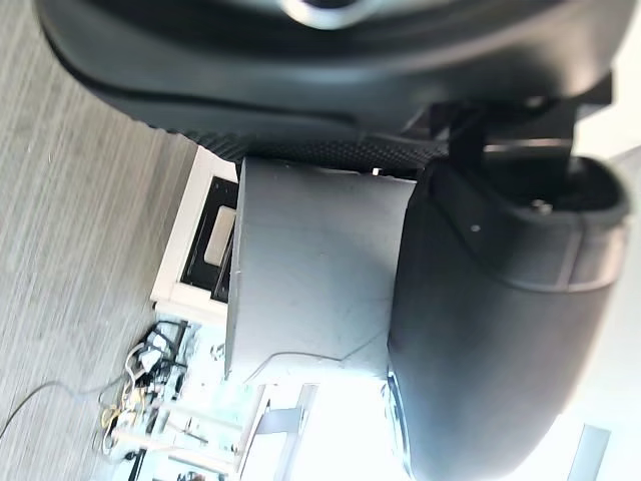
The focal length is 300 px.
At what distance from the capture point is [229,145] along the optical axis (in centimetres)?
7.1

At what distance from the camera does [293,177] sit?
80 mm

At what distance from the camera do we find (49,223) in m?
0.852

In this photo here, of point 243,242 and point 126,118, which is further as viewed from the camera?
point 126,118

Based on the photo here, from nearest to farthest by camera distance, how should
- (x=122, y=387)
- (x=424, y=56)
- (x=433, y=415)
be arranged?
1. (x=424, y=56)
2. (x=433, y=415)
3. (x=122, y=387)

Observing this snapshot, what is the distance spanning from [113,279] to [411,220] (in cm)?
145.6

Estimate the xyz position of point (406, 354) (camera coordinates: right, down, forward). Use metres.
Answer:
(0.015, 0.022, 0.065)

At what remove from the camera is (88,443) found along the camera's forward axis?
1.325m

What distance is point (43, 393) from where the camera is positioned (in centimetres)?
99.2

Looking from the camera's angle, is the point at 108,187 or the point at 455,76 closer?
the point at 455,76

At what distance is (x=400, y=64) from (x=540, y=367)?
0.050 meters

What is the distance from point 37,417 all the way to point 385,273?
4.867 feet

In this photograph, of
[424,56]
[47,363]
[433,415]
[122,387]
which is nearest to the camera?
[424,56]

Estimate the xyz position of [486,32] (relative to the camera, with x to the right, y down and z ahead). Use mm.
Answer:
(18, -26, 35)

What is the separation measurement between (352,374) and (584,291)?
0.054 m

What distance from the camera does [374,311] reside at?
0.258 ft

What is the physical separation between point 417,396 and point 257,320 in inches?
1.61

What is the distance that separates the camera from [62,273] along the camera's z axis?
3.097 feet

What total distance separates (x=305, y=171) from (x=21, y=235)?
1083mm

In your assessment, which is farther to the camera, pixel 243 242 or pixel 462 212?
pixel 243 242

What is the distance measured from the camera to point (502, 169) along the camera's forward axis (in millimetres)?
46

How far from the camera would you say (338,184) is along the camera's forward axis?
0.082 meters

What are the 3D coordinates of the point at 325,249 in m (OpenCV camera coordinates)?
(-0.003, -0.002, 0.079)
